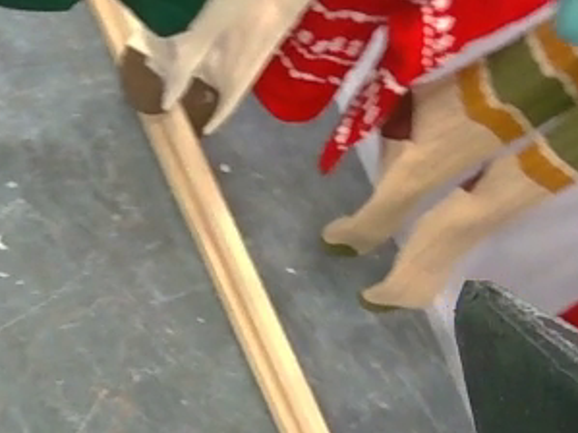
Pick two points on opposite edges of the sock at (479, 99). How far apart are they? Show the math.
Actual span ~ 5.6 cm
Edge pixels: (460, 71), (510, 143)
Apparent span = sqrt((510 - 460)**2 + (143 - 71)**2) = 88 px
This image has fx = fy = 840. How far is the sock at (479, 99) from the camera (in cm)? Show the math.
Distance = focal length * actual span / apparent span = 840 * 5.6 / 88 = 53.5 cm
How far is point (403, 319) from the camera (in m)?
0.707
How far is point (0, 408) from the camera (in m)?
0.515
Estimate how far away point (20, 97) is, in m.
0.618
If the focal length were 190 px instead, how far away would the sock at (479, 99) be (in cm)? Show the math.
Distance = focal length * actual span / apparent span = 190 * 5.6 / 88 = 12.1 cm
